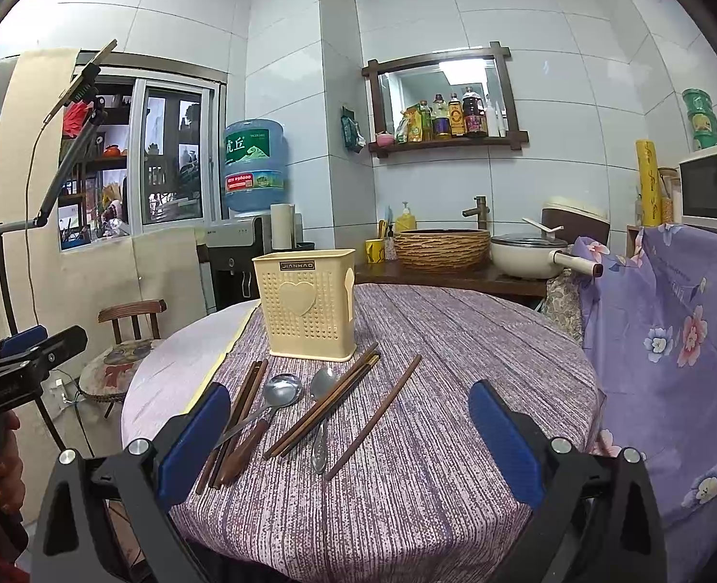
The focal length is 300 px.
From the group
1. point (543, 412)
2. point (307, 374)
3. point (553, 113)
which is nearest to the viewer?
point (543, 412)

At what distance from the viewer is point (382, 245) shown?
1.356 metres

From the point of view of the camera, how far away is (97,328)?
0.722m

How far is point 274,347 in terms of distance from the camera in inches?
17.52

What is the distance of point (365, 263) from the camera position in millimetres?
1360

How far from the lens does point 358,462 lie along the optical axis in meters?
0.225

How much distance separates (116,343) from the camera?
742mm

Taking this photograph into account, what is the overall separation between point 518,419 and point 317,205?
118.7cm

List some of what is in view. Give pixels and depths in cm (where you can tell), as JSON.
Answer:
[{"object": "cream perforated utensil holder", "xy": [308, 311], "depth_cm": 41.1}, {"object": "metal spoon", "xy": [279, 394], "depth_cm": 31.5}, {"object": "white pot", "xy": [529, 262], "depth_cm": 79.3}, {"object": "floral cloth", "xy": [661, 348]}, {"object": "round table", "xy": [469, 343], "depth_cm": 44.5}, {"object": "woven basket", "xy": [442, 250], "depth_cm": 96.0}]

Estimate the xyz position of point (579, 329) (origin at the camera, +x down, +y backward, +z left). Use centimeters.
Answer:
(10.6, -69.7, -66.1)

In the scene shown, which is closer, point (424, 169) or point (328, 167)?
point (328, 167)

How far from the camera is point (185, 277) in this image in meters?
1.078

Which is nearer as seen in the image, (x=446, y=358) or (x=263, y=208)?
(x=446, y=358)

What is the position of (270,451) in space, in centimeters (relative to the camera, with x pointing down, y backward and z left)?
(14.7, -23.5, 8.0)

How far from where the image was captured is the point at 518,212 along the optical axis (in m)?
1.163

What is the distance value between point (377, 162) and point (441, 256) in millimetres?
728

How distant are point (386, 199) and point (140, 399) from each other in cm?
136.8

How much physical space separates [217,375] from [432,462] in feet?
1.028
